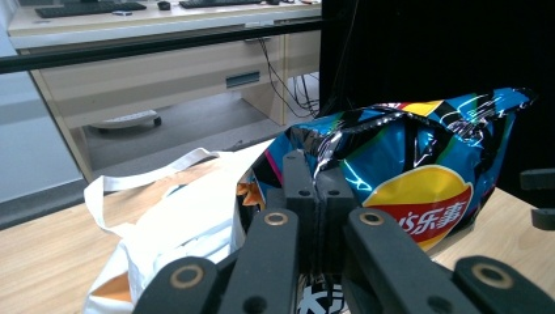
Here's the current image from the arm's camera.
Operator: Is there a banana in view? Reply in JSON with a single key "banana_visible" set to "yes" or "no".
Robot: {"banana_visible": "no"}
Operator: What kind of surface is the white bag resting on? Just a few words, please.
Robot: A light wood-look tabletop
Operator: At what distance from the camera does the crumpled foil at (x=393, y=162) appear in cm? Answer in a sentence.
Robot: The estimated depth of the crumpled foil at (x=393, y=162) from the camera is 12cm.
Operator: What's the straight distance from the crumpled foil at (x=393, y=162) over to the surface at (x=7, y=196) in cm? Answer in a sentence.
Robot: From the crumpled foil at (x=393, y=162) to the surface at (x=7, y=196) it is 163cm.
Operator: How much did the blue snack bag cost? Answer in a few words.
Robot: Can't tell from the photo.
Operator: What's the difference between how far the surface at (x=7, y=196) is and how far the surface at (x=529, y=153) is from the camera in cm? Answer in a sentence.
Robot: The distance from the camera to the surface at (x=7, y=196) minus the distance to the surface at (x=529, y=153) comes out to 17cm.
